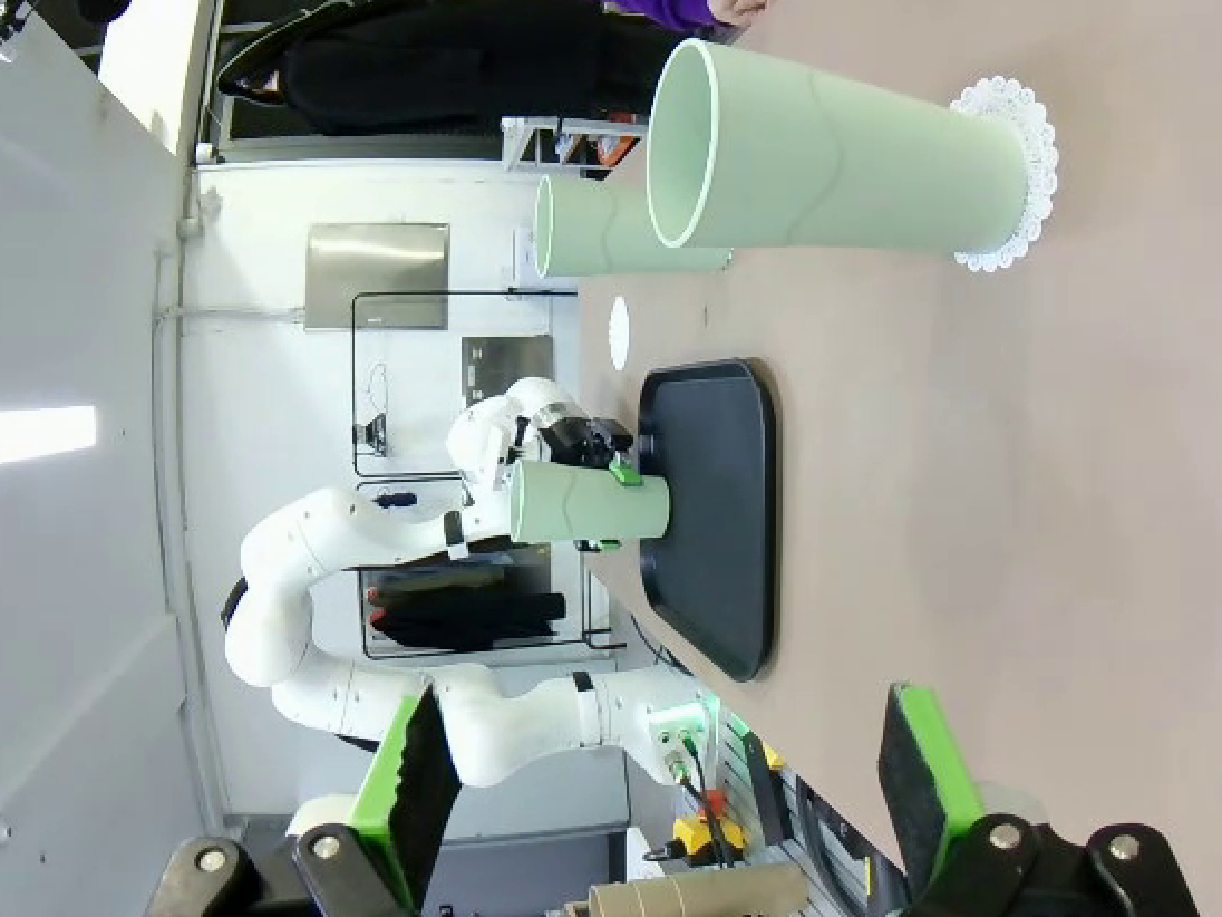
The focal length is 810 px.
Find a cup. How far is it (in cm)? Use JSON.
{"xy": [770, 150], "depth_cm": 27.8}
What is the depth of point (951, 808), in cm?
9.9
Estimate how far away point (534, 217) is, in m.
4.461
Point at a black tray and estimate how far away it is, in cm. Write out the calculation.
Location: (705, 416)
Edge pixels: (706, 364), (706, 657)
Size in pixels = 657 - 364 = 293 px
True size ~ 26.4 cm
Distance from the camera = focal length * true size / size in pixels = 810 * 26.4 / 293 = 73.0 cm
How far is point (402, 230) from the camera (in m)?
4.248
